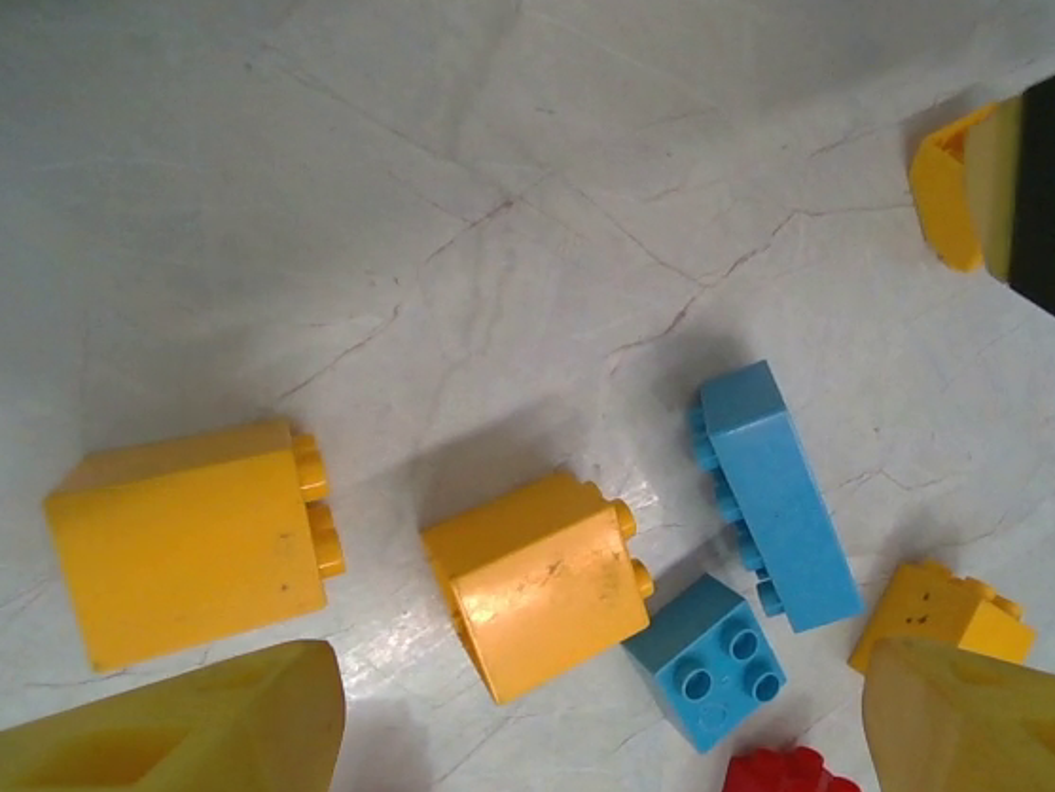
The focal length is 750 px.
In relation to the light blue lego at (705, 658), is the yellow brick at (540, 582) right or left in the image?
(A) right (B) left
B
Does the light blue lego at (705, 658) stay within the width that fits between gripper fingers opened to 20 millimeters?
(A) No (B) Yes
A
